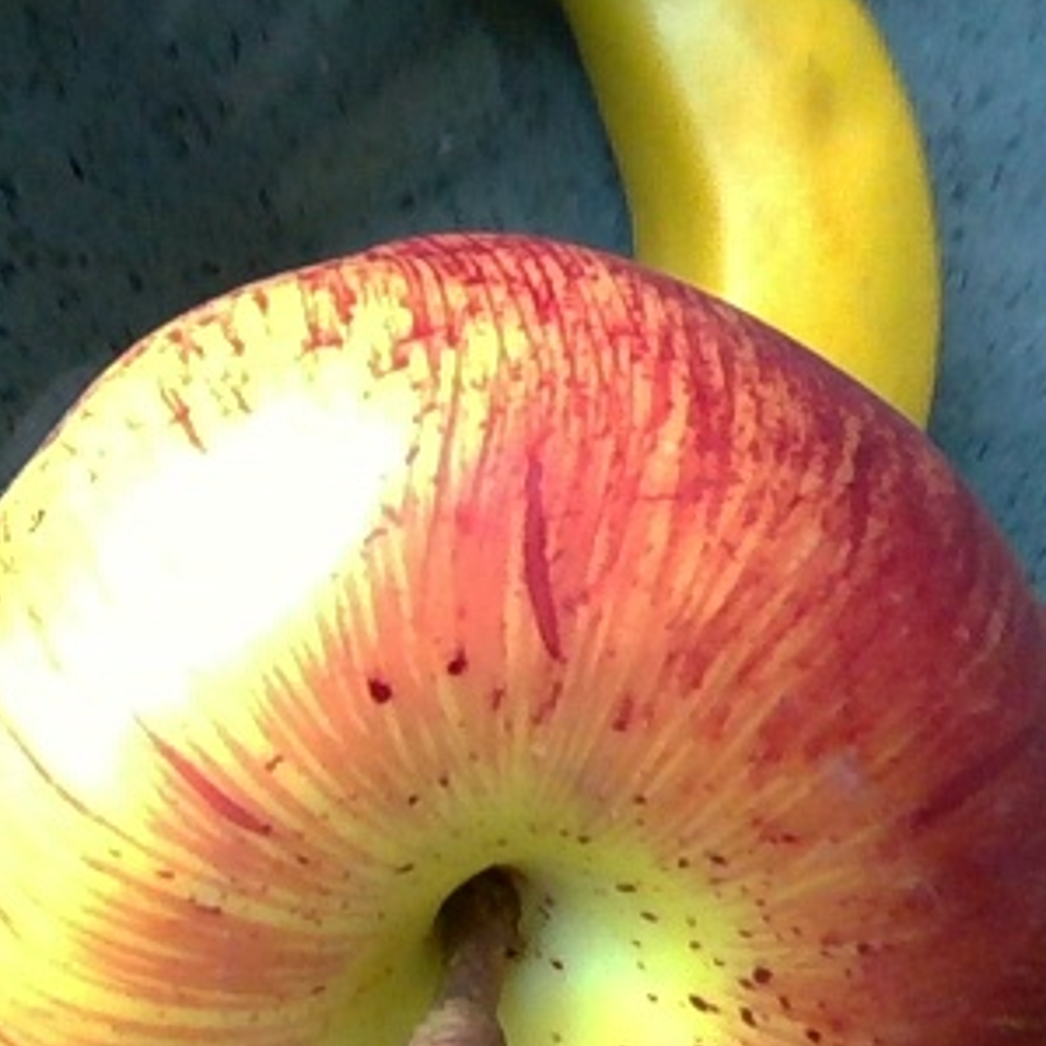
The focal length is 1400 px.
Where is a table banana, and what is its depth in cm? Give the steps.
Pixel: (760, 120)
Endpoints: (613, 152), (869, 15)
Apparent size = sqrt((869 - 613)^2 + (152 - 15)^2) = 290 px
Real size: about 3.8 cm
Distance = focal length * real size / apparent size = 1400 * 3.8 / 290 = 18.3 cm
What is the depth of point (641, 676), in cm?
6.4
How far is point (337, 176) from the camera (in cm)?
20.7
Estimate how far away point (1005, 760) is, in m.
0.07
